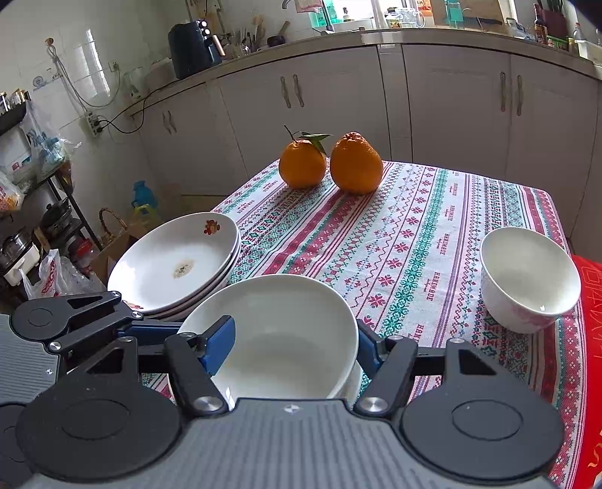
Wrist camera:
How far does the point at (507, 117) lie from the point of view of this shot?
A. 18.0 centimeters
B. 9.5 centimeters
C. 34.0 centimeters
D. 64.3 centimeters
=> D
Of the two, the point at (529, 300) and the point at (121, 102), which is closest to the camera?
A. the point at (529, 300)
B. the point at (121, 102)
=> A
How far away from the viewer does the point at (121, 88) sit?
A. 242.6 centimeters
B. 135.1 centimeters
=> B
Which one is less deep in the scene, the point at (527, 211) or the point at (151, 61)?
A. the point at (527, 211)
B. the point at (151, 61)
=> A
What distance is there between the point at (507, 117) and the point at (529, 300)?
A. 129.7 centimeters
B. 83.4 centimeters
=> B
Does the point at (422, 257) lie beyond 20 centimeters of the camera?
A. No
B. Yes
=> B
